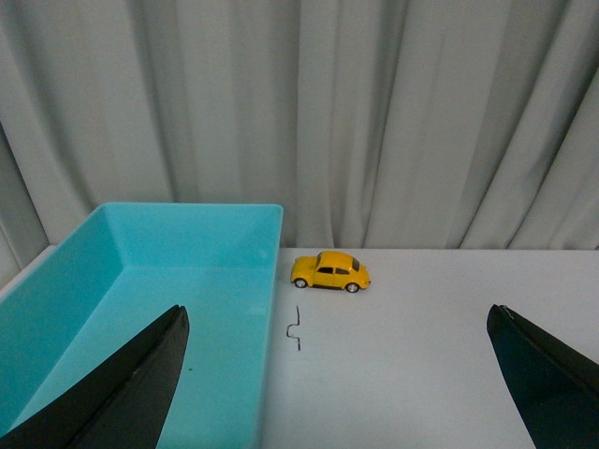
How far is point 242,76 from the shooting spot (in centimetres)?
44.5

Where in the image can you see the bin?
(187,238)

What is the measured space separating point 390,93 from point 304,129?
0.12m

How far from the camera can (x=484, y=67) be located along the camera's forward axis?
0.44m

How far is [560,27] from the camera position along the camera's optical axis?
41.1cm

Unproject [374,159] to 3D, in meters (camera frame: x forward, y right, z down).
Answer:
(0.513, 0.104, -0.097)

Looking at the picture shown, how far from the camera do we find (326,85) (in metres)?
0.44

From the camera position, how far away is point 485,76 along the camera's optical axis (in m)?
0.44

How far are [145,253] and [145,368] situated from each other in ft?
1.60

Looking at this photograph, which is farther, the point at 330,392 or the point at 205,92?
the point at 205,92

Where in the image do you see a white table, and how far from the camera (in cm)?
(421, 356), 41.6 cm

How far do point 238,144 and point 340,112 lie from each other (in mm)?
138

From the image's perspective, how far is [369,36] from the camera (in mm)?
427

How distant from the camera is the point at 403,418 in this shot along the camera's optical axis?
35.3cm

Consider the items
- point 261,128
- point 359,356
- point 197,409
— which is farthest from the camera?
point 261,128

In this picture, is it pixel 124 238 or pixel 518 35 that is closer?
pixel 518 35

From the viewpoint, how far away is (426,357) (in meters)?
0.42

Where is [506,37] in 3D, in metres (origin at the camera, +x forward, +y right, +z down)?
(0.433, 0.243, -0.225)

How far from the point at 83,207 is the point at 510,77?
60.8 centimetres
